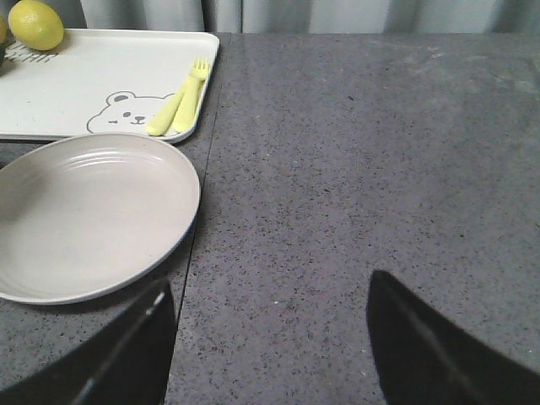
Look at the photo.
**Question:** Must the end effector translate rightward to align with the plate at column 98, row 206?
**Answer:** No

**Question:** Along the approach direction, how far is the plate at column 98, row 206 past the fingertips (cm)? Leave out the unit.
**Answer:** 26.2

